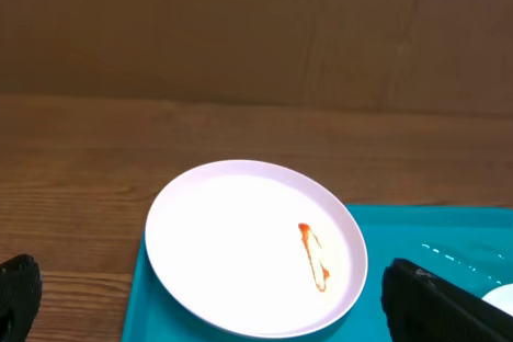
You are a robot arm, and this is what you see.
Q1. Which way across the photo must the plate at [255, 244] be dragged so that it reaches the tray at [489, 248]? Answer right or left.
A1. right

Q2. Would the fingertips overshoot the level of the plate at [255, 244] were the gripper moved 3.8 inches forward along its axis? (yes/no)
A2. No

